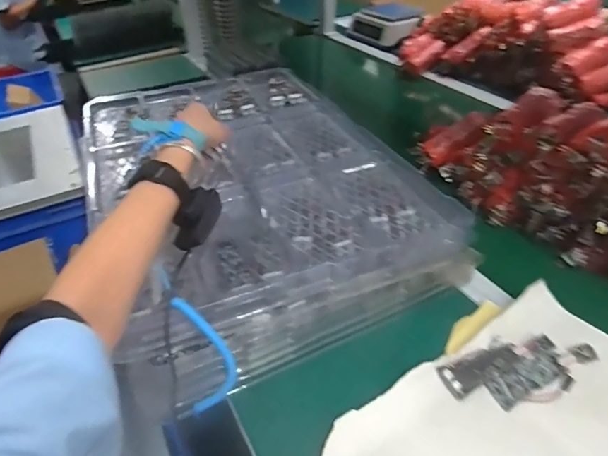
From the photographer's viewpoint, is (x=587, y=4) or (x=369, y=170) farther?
(x=587, y=4)

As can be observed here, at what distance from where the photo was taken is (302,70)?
1.486 meters

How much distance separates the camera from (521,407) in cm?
40.7

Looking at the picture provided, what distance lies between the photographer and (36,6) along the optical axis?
1.916 meters

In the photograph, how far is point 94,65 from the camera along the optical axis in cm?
119.0

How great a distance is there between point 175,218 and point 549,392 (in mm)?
390

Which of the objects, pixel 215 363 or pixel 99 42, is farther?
pixel 99 42

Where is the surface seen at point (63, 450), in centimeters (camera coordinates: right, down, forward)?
(-12.7, 11.8, 21.1)

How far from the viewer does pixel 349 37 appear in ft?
4.222

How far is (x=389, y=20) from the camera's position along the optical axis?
1221 mm

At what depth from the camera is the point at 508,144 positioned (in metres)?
0.606

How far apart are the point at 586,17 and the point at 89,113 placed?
0.960 m

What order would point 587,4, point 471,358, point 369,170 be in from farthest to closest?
point 587,4
point 369,170
point 471,358

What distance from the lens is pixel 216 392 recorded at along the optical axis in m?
0.391

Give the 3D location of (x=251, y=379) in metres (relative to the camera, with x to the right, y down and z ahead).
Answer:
(-0.054, 0.152, 0.419)

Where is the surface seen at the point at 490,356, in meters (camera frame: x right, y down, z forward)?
(0.183, 0.128, 0.435)

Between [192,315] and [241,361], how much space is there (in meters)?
0.074

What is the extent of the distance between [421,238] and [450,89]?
2.470 ft

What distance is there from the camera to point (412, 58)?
3.486 ft

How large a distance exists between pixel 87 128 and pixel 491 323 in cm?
69.0

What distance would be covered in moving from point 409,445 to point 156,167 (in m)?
0.345

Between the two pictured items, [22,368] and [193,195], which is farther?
[193,195]

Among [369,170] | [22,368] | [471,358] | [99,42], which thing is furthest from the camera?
[99,42]
